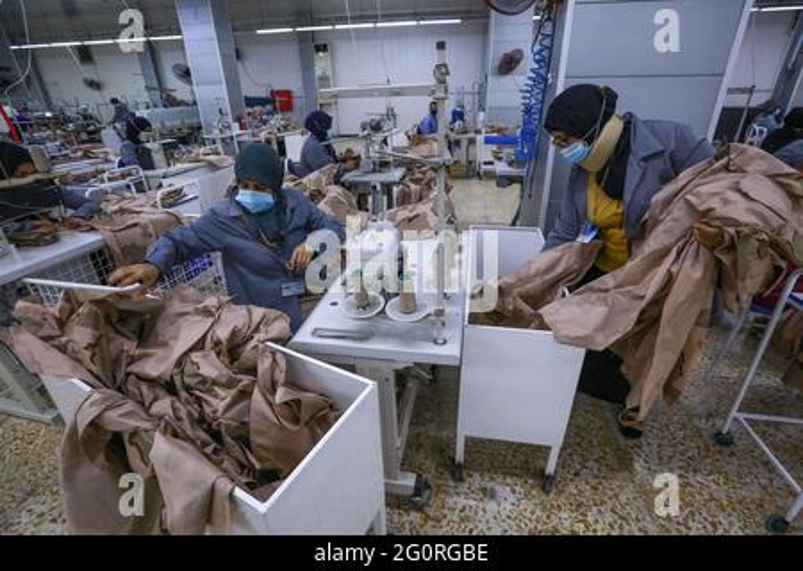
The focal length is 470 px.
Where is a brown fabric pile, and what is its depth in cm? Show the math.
Pixel: (172, 407)
Edge pixels: (8, 339), (307, 450)
Size in pixels = sqrt((307 - 8)**2 + (450 - 339)**2) = 319 px
Physical size ~ 75.3 cm
Depth = focal length * physical size / size in pixels = 470 * 75.3 / 319 = 110.9 cm
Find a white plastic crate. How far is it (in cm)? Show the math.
Pixel: (329, 463)
Edge pixels: (57, 273), (382, 509)
Size in pixels = sqrt((382 - 57)**2 + (509 - 273)**2) = 402 px
Physical size ~ 92.4 cm
Depth = focal length * physical size / size in pixels = 470 * 92.4 / 402 = 108.0 cm
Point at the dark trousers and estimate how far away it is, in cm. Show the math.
Pixel: (602, 364)
Edge pixels: (591, 266), (609, 402)
Size in pixels = sqrt((609 - 591)**2 + (402 - 266)**2) = 137 px
Physical size ~ 51.2 cm
Depth = focal length * physical size / size in pixels = 470 * 51.2 / 137 = 175.6 cm
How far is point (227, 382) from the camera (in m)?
1.14
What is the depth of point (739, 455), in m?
1.75
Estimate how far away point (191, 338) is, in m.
1.21
